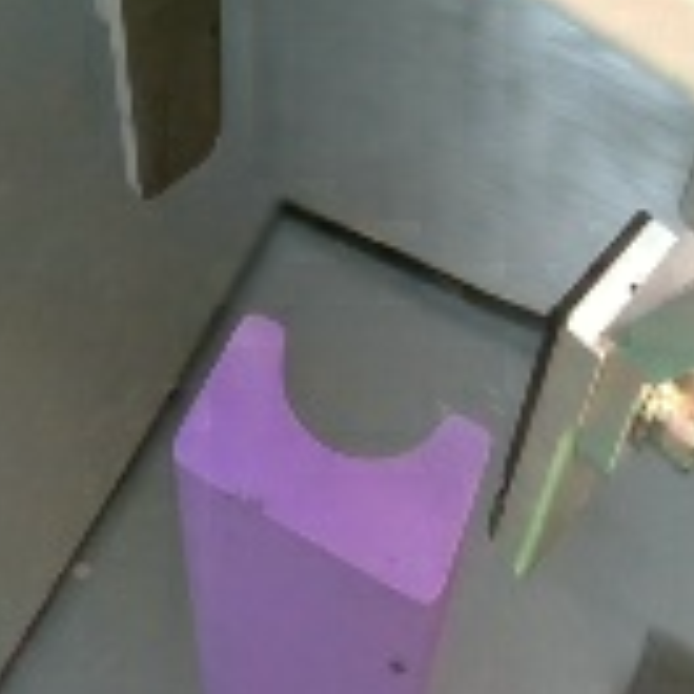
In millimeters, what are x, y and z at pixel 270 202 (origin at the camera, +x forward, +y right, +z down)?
(419, -39, -53)

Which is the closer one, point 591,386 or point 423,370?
point 591,386

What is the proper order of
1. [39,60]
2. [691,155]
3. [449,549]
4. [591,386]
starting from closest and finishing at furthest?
[591,386] → [449,549] → [39,60] → [691,155]

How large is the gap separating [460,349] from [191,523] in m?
0.233

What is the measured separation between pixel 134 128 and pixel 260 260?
25.4 centimetres

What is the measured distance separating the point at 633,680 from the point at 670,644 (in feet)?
0.121

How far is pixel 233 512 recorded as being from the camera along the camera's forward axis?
16.7cm

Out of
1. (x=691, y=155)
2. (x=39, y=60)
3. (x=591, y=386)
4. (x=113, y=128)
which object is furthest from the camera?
(x=691, y=155)

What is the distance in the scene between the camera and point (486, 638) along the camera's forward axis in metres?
0.316

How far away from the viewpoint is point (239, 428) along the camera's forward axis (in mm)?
171

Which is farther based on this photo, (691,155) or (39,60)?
(691,155)

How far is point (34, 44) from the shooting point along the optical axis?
33.2cm

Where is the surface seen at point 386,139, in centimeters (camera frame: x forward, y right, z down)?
(41.1, 1.8, -7.4)

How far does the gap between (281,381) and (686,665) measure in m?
0.179

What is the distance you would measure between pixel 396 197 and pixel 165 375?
131mm

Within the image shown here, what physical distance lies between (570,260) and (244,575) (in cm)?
25.3

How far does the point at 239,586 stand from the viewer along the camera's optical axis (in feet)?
0.600

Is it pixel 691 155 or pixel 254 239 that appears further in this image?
pixel 254 239

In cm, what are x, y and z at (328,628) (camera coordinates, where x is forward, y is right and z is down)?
(17.5, -0.4, 4.6)

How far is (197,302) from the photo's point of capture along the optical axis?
0.376 metres

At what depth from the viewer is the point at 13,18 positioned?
1.072 feet

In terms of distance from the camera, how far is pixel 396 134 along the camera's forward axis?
1.344 feet

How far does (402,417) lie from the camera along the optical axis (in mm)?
369
